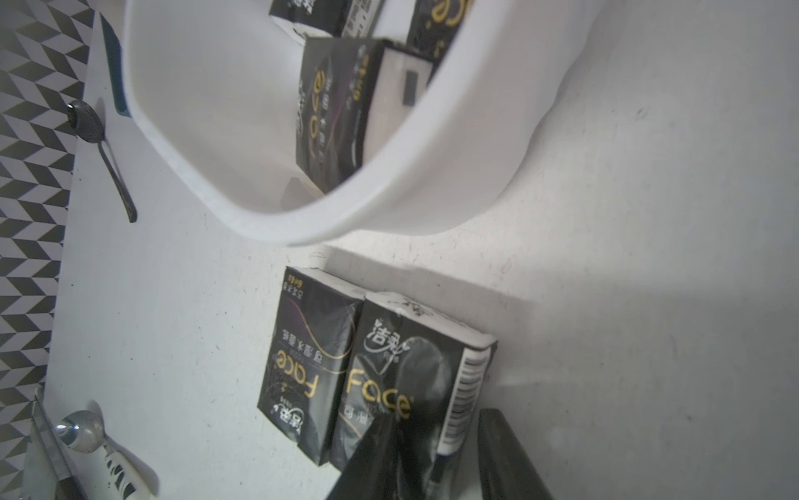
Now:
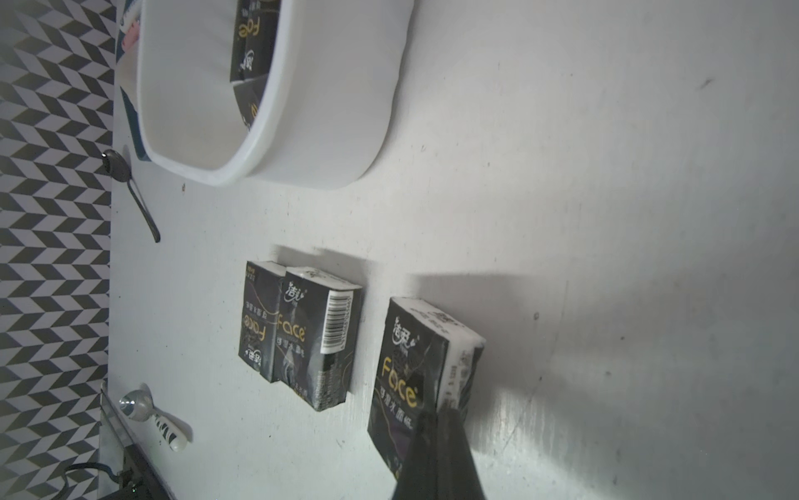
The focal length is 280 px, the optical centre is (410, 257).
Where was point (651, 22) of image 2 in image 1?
out of view
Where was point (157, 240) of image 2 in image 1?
[133, 219]
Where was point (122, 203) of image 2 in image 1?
[89, 169]
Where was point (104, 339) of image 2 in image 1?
[45, 334]
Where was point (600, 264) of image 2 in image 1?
out of view
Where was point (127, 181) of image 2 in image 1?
[99, 143]
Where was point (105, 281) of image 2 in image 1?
[55, 263]
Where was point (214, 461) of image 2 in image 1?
out of view
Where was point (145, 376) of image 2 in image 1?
[97, 391]
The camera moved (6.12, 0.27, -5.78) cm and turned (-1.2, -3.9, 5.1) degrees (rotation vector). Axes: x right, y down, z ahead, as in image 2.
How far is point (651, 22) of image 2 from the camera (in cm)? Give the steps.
Match in image 1: out of view, so can't triangulate
Depth: about 8.7 cm
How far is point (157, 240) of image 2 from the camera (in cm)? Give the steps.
Match in image 1: (133, 219)
Lens distortion: small
With the camera's turn undone = (133, 219) rotated by (1.2, 3.9, -5.1) degrees = (166, 238)
Shift in x = 166 - 157 = 9 px, too small to triangulate
Depth: about 33.2 cm
